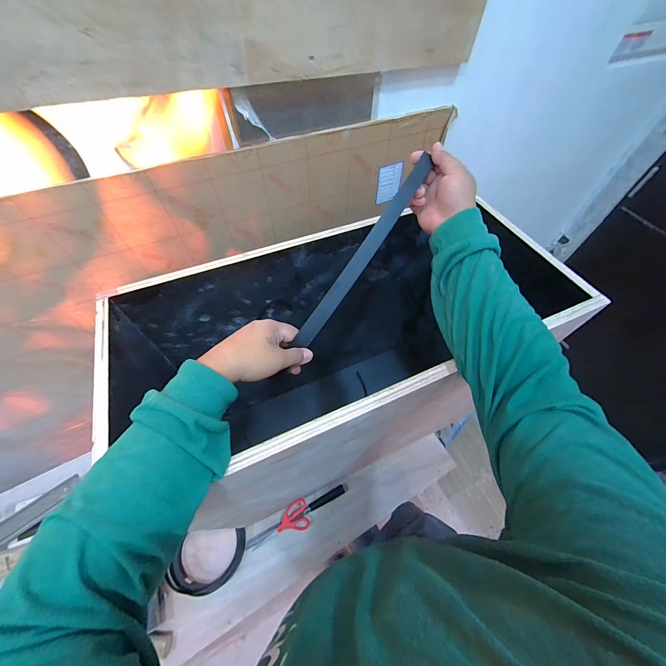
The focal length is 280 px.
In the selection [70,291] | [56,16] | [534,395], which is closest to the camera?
[534,395]

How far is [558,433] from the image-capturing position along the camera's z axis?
256 millimetres

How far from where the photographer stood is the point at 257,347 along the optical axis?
33.3 centimetres

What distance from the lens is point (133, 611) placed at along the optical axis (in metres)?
0.23

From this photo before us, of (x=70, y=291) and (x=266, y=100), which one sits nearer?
(x=266, y=100)

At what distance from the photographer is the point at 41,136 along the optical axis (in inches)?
16.11

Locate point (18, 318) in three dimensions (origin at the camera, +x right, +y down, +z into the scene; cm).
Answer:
(-65.3, -2.9, 58.8)

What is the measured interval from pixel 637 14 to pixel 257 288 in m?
1.07

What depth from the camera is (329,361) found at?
0.94 metres

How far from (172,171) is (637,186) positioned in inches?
59.38

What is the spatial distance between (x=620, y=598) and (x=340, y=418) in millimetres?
247

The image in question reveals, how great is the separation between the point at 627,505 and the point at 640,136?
1362 mm

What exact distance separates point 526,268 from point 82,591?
0.72 metres

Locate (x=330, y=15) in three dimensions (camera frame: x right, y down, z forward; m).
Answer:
(-0.004, -0.488, 0.436)

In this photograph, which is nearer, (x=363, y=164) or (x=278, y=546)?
(x=363, y=164)

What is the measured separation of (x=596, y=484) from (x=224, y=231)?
0.70 meters

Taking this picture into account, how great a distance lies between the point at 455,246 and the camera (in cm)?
38.9

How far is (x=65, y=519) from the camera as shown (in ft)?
0.74

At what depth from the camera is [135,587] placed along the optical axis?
9.16 inches

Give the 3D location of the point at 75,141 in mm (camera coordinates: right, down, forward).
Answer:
(-387, -289, 426)

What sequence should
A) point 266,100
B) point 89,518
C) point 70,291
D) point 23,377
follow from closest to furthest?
point 89,518 < point 266,100 < point 70,291 < point 23,377

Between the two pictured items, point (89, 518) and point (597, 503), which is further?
point (89, 518)

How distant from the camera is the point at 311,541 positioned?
0.76 m
